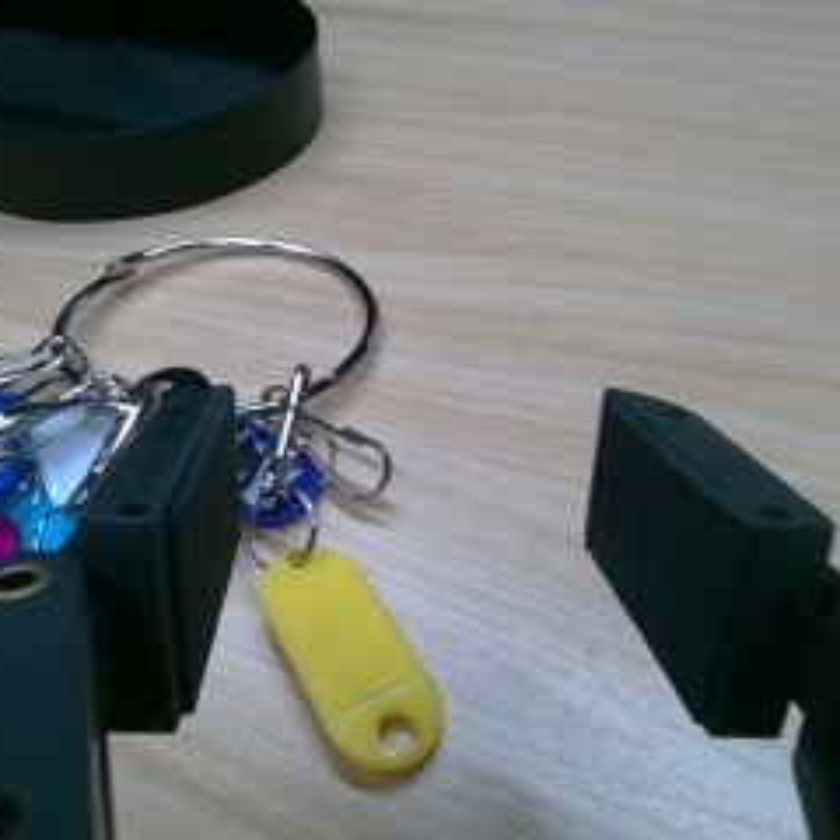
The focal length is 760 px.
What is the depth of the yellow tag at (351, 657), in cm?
13.6
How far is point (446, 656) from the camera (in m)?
0.143
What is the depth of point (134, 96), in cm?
32.6
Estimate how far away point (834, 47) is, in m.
0.333
